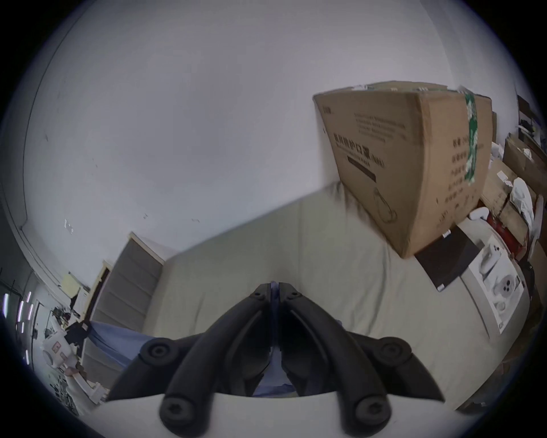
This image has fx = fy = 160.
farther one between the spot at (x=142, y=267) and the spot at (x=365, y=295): spot at (x=142, y=267)
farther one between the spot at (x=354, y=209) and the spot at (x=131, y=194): spot at (x=131, y=194)
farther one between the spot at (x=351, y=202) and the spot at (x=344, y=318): spot at (x=351, y=202)
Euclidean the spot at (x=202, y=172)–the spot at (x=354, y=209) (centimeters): 78.9
